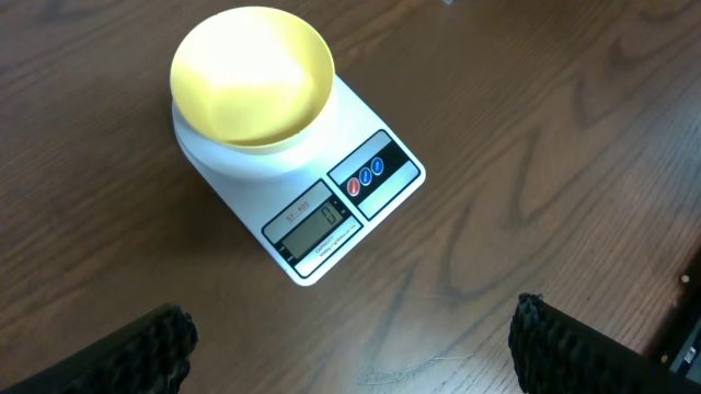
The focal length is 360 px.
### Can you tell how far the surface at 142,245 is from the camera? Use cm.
About 30.0 cm.

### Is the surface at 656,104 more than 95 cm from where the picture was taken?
No.

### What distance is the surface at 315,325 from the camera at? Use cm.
About 29.4 cm.

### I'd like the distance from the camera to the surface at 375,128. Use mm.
About 324 mm.

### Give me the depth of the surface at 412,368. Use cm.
About 29.1 cm.

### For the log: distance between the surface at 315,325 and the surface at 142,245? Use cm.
About 16.2 cm.

